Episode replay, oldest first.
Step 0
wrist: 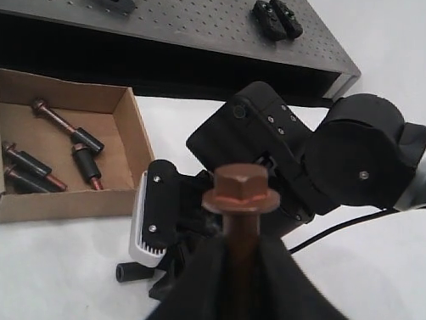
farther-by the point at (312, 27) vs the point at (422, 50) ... 5.5 inches
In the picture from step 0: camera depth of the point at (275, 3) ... 33.2 inches
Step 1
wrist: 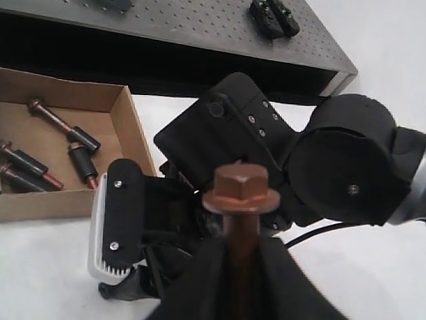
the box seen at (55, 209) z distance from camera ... 15.8 inches
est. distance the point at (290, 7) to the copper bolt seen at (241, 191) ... 36.9 inches
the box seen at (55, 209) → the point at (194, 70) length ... 14.2 inches
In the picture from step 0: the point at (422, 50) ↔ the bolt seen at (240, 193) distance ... 33.2 inches
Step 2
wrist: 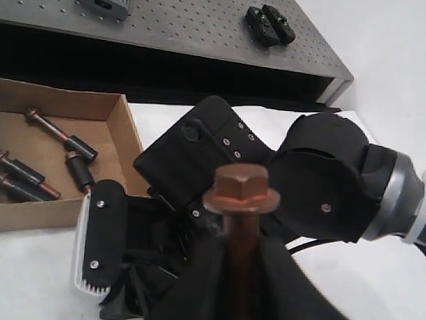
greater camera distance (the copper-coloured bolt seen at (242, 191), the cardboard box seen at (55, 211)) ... the cardboard box
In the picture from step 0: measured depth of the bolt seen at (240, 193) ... 4.0 inches
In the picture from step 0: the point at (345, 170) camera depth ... 10.5 inches
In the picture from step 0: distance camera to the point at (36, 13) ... 19.7 inches
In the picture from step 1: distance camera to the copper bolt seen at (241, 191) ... 4.0 inches
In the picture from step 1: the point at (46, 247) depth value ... 15.7 inches
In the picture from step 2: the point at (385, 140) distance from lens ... 34.5 inches
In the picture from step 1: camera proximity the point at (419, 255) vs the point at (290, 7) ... the point at (419, 255)
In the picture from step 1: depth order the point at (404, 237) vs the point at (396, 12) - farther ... the point at (396, 12)
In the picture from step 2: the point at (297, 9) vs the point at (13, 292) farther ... the point at (297, 9)
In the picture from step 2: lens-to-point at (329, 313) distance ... 3.0 inches
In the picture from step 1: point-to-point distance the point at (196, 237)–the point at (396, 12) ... 30.6 inches
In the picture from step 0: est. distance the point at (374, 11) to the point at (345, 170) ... 29.7 inches
